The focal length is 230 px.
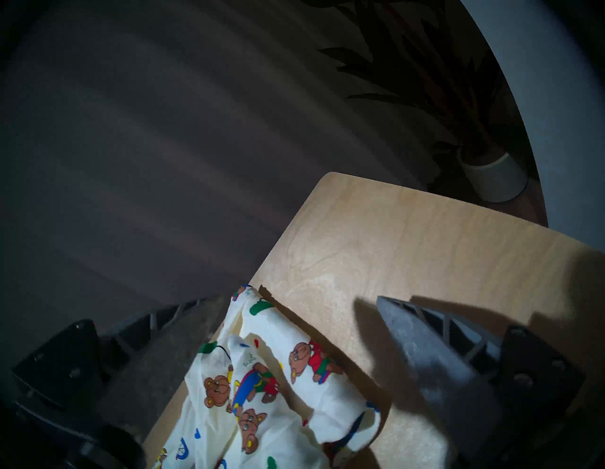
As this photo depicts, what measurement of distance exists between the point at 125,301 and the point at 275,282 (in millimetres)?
810

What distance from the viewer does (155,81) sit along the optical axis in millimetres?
583

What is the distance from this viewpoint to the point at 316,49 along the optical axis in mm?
700

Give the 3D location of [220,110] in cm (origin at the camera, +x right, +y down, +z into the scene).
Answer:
(-24.3, -37.7, 67.2)

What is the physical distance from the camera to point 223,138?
70.0 centimetres

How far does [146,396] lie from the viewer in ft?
0.19

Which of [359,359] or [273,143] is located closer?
[359,359]

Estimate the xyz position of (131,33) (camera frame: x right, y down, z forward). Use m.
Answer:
(-0.492, -0.585, 0.505)

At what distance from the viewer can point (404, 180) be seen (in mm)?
981

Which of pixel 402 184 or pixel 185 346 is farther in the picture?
pixel 402 184

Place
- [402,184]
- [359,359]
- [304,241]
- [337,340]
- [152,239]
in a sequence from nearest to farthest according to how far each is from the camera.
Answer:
[359,359] → [337,340] → [304,241] → [152,239] → [402,184]

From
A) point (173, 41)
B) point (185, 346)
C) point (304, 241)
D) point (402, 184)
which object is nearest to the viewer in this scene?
point (185, 346)

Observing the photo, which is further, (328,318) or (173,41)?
(173,41)

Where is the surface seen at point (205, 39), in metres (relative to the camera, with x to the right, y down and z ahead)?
(-0.278, -0.577, 0.587)

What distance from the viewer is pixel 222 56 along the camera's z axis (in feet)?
2.04

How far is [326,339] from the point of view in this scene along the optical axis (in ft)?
0.56

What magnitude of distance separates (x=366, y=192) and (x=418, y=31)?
0.63 meters

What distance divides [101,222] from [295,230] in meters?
0.73

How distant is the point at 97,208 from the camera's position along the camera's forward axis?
64.5 centimetres

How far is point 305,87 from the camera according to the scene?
73.0cm

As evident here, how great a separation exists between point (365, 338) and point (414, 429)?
0.06 meters

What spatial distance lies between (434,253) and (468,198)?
99.1 centimetres

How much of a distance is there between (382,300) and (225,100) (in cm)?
76.0
